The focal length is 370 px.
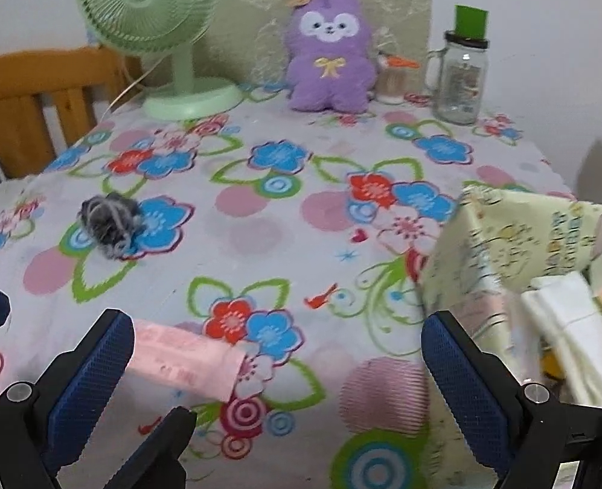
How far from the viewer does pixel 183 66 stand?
0.525 metres

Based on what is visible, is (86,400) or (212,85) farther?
(212,85)

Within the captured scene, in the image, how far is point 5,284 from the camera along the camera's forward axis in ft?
0.848

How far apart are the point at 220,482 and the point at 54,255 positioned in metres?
0.252

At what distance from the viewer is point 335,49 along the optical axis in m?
0.498

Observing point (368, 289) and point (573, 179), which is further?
point (573, 179)

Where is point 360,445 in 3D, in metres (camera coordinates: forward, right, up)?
(0.187, 0.035, -0.114)

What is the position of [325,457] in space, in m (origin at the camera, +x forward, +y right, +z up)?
(0.182, 0.015, -0.118)

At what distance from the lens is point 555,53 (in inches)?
21.13

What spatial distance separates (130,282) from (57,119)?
705 millimetres

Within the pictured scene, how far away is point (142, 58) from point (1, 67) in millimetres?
396

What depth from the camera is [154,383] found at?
0.211 metres

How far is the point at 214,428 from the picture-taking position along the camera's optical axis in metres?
0.192

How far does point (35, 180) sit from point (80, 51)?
373 millimetres

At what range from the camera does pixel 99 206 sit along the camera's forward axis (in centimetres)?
28.7

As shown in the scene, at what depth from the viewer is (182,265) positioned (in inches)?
11.50

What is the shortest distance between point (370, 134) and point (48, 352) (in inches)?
17.64

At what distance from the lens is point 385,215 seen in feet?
1.139

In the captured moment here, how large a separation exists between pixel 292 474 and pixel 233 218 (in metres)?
0.229

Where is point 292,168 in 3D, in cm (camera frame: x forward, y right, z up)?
(40.9, -0.9, 8.5)

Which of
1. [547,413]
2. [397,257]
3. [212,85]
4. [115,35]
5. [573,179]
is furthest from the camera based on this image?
[573,179]

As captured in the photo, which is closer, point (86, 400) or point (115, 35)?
point (86, 400)

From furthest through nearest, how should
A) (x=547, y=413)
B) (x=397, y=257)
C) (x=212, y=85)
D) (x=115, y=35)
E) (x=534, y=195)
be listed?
(x=212, y=85) > (x=115, y=35) > (x=397, y=257) > (x=534, y=195) > (x=547, y=413)
